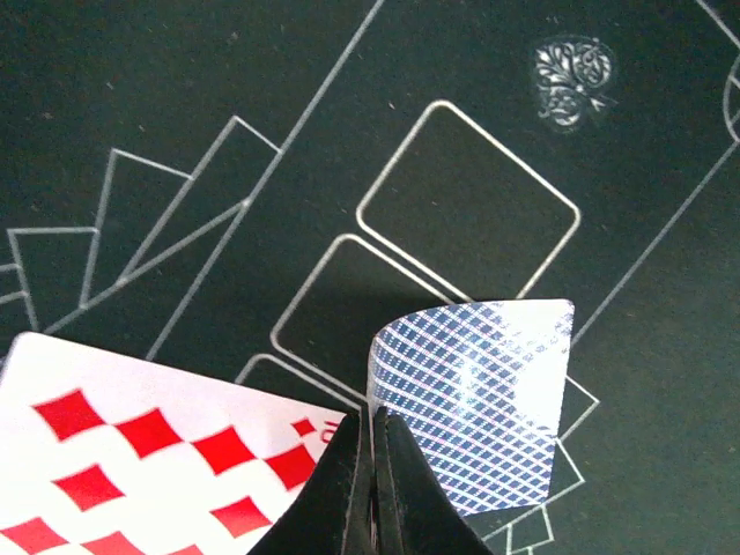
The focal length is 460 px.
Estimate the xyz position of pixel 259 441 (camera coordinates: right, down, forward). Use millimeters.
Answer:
(-27, 39, 111)

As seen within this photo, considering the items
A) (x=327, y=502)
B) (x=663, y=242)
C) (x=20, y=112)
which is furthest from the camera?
(x=663, y=242)

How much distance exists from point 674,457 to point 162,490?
141 millimetres

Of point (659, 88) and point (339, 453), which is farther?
point (659, 88)

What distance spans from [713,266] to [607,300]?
3.0 centimetres

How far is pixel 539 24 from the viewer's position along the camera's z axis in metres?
0.096

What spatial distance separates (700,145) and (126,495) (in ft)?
0.522

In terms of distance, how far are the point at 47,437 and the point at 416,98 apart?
0.367ft

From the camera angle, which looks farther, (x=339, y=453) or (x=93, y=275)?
(x=93, y=275)

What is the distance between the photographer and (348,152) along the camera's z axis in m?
0.099

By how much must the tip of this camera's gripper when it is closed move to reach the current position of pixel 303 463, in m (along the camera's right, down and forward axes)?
(-0.018, 0.012, 0.017)

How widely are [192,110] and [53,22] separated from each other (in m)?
0.029

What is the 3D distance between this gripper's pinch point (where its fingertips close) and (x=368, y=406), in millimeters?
18

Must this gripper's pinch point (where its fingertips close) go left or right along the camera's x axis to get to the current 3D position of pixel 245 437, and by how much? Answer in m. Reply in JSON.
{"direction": "left", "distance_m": 0.031}

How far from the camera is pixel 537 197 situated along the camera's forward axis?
0.106 m

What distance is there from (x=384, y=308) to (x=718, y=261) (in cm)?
8.7

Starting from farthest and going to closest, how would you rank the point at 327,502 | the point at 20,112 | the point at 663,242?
the point at 663,242 > the point at 20,112 > the point at 327,502

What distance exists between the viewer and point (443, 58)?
0.314ft

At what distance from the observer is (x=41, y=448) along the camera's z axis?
0.335 ft

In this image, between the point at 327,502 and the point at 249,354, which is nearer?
the point at 327,502

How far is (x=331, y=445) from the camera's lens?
77 mm

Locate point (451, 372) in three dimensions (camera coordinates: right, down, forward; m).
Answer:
(0.019, 0.022, 0.111)

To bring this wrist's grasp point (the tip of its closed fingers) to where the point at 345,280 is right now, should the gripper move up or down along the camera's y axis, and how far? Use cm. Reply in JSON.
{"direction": "up", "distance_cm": 3.3}

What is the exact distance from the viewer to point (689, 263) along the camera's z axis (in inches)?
4.52

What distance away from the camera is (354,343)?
0.111m

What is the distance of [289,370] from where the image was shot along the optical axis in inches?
4.36

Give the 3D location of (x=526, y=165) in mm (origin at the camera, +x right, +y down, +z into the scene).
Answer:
(36, -26, 104)
